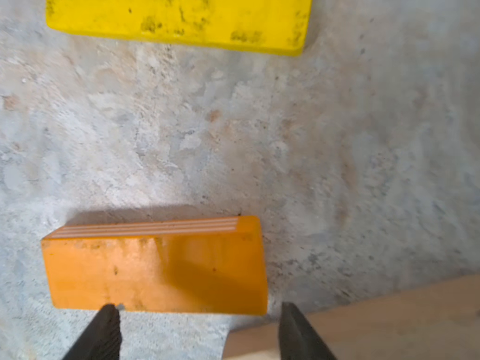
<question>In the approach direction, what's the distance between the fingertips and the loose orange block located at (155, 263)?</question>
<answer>2.0 centimeters.</answer>
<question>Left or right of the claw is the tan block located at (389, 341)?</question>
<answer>Right.</answer>
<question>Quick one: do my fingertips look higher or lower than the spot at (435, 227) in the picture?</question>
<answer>Lower.</answer>
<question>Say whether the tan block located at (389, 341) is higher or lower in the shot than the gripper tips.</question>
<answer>Lower.</answer>
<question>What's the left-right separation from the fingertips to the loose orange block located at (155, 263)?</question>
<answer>1.5 centimeters left.</answer>
